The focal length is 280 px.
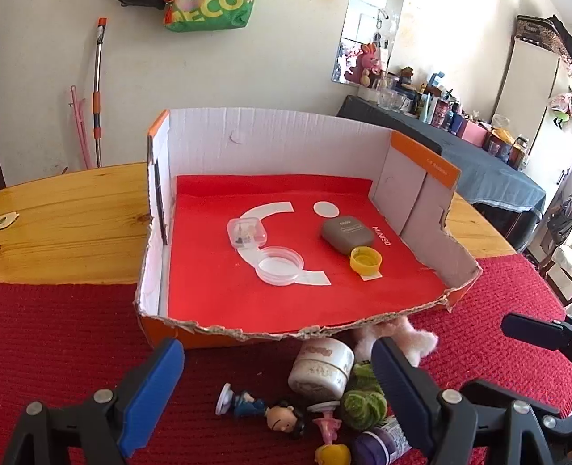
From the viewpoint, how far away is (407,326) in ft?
0.600

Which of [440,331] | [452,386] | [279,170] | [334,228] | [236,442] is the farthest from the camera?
[279,170]

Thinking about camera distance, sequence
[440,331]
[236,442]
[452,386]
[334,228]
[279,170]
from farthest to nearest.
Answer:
[279,170]
[334,228]
[440,331]
[452,386]
[236,442]

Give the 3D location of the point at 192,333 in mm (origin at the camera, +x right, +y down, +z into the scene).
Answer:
(-51, 54, 135)

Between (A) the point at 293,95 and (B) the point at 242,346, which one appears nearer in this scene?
(B) the point at 242,346

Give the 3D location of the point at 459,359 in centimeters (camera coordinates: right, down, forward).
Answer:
(15.6, 10.6, 18.8)

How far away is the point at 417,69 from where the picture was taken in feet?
3.981

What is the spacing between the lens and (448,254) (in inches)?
9.68

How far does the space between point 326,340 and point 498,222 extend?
186.9 cm

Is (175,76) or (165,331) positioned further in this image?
(175,76)

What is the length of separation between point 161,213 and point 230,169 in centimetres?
10.9

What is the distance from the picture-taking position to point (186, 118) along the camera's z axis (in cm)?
25.8

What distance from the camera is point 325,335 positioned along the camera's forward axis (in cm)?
14.7

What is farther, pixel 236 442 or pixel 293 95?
pixel 293 95

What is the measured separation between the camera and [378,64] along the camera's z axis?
1108mm

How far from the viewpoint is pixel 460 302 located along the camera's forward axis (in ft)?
0.807

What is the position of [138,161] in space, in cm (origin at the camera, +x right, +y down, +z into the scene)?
(-67.6, -35.1, 111.9)

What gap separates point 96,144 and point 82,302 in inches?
43.15

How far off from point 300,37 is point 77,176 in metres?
1.093

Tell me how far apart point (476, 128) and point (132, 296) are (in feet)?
5.596

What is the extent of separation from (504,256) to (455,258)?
0.233 metres

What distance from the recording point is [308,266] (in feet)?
0.811

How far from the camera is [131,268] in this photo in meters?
0.219
